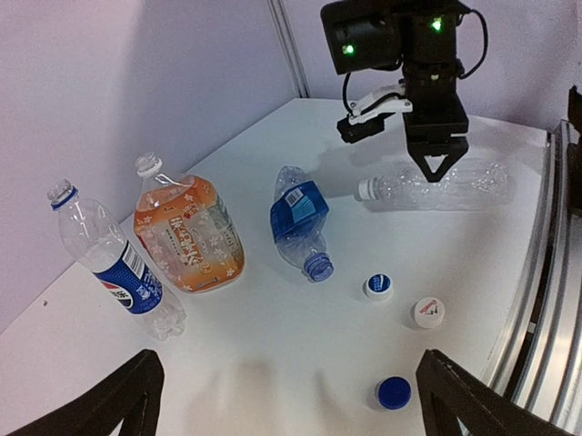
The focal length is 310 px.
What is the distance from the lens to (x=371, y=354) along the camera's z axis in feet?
0.912

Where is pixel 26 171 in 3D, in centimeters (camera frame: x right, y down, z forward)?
(-50.9, -8.1, 44.8)

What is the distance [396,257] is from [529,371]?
0.207 m

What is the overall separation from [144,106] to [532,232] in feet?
2.420

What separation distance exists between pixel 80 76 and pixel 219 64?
34.3 cm

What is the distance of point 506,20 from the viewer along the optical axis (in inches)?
16.68

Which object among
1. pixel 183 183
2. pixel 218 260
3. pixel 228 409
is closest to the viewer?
pixel 228 409

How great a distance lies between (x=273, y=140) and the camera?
0.707m

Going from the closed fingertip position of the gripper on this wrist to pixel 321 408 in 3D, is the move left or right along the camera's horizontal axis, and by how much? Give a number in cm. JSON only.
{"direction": "right", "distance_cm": 3.0}

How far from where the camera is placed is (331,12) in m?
0.225

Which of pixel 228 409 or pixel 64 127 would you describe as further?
pixel 64 127

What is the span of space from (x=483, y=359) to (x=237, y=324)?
10.77 inches

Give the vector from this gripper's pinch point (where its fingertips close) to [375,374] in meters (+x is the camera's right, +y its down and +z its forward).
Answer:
(0.082, 0.102, 0.168)

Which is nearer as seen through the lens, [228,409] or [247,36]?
[228,409]

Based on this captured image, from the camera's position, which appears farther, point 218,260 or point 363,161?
point 363,161

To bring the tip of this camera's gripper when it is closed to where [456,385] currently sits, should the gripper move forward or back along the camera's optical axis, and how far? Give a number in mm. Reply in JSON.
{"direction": "back", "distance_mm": 24}

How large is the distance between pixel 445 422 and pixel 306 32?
2.994ft

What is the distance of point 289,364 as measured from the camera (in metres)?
0.294

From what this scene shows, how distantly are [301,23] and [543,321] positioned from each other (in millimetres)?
874

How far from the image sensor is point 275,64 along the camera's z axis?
83.0 centimetres

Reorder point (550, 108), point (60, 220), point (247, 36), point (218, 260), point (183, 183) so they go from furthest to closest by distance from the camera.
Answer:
point (247, 36), point (550, 108), point (218, 260), point (183, 183), point (60, 220)

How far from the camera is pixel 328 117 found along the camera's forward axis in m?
0.722

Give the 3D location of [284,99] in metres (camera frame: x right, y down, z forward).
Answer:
(-0.015, -0.343, 0.892)

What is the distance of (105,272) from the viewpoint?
26.9cm

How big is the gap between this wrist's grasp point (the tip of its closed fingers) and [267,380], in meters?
0.228

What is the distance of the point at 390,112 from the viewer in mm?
306

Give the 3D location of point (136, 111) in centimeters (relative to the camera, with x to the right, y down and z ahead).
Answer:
(-32.9, -22.0, 59.0)
